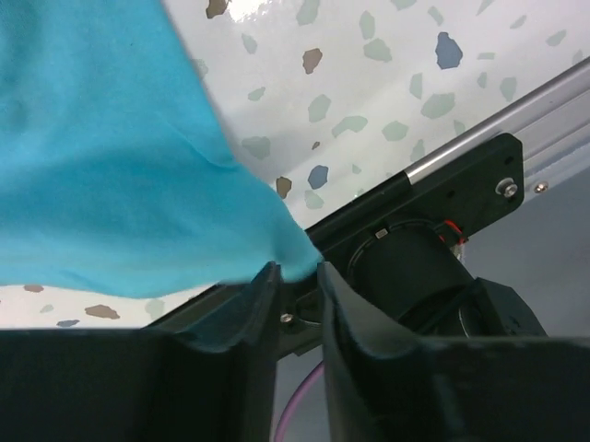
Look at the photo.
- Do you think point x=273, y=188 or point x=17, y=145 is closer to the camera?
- Point x=17, y=145 is closest.
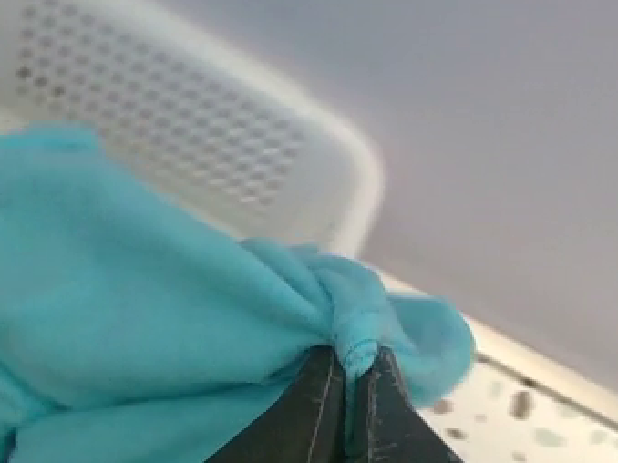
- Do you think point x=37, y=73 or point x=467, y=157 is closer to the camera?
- Point x=467, y=157 is closest.
